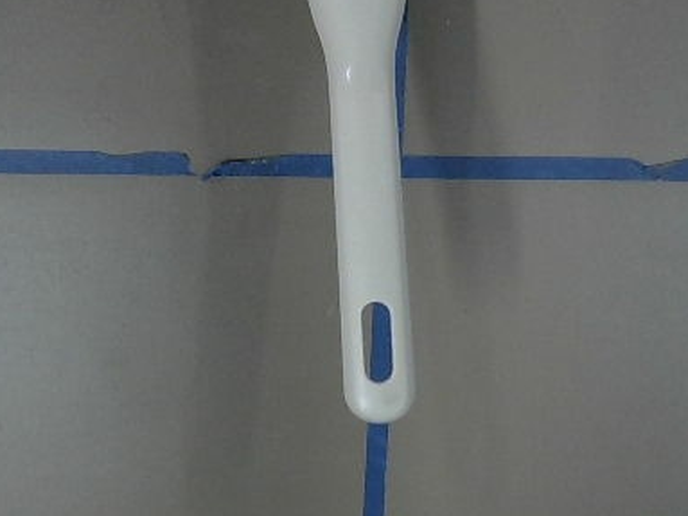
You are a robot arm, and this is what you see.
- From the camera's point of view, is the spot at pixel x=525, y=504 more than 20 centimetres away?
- yes
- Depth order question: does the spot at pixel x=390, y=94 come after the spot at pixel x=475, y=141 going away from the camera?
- no
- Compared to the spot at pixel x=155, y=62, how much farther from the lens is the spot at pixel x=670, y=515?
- ~7.7 centimetres
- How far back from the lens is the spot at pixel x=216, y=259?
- ~36.0 centimetres
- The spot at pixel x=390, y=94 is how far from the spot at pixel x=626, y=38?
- ~11.9 centimetres
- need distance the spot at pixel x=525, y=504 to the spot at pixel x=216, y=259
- ~19.0 centimetres
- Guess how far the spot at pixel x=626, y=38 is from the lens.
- ~34.2 centimetres
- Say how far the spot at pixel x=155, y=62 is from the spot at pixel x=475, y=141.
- ~13.5 centimetres
